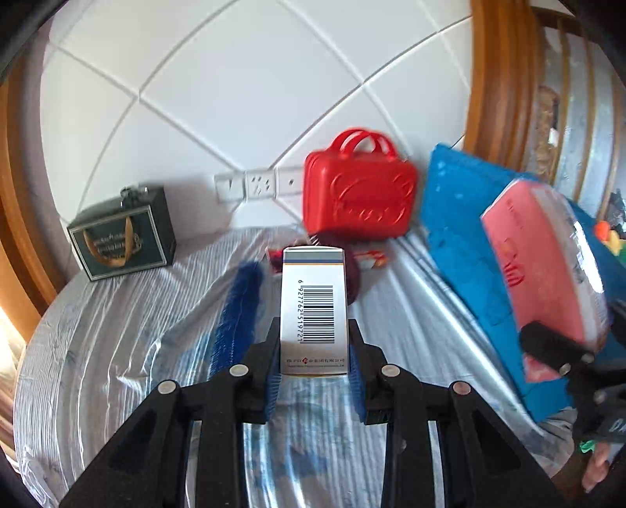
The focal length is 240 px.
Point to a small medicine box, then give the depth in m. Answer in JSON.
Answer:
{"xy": [313, 308], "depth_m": 0.103}

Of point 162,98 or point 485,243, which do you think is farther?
point 162,98

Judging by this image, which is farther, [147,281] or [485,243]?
[147,281]

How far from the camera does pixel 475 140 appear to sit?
24.30 inches

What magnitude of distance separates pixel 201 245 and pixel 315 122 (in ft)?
1.479

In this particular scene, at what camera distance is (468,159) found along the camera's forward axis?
34.8 centimetres

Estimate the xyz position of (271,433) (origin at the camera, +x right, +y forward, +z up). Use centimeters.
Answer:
(-5.4, 25.9, -22.7)

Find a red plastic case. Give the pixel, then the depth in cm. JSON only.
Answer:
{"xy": [358, 187], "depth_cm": 52.7}

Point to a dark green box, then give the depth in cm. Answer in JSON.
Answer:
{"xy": [123, 234], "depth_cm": 42.9}

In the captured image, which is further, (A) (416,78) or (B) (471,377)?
(A) (416,78)

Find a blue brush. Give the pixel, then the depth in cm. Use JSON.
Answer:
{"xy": [238, 312], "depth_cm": 40.2}

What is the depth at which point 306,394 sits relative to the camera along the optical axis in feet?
1.022

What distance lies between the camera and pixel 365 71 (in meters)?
0.499

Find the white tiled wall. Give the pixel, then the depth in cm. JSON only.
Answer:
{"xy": [234, 78], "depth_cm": 42.4}

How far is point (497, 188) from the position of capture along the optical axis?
284 millimetres

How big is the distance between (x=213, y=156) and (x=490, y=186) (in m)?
0.602

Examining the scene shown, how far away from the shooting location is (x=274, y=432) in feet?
0.855

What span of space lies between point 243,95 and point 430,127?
61.6 centimetres

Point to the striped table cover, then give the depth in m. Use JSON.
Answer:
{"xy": [117, 332], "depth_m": 0.349}

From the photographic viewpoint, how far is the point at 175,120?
1.417 feet

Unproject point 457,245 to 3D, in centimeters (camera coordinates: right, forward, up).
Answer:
(28.7, 41.1, 3.6)

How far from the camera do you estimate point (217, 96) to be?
1.436 ft

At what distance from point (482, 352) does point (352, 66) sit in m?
0.745
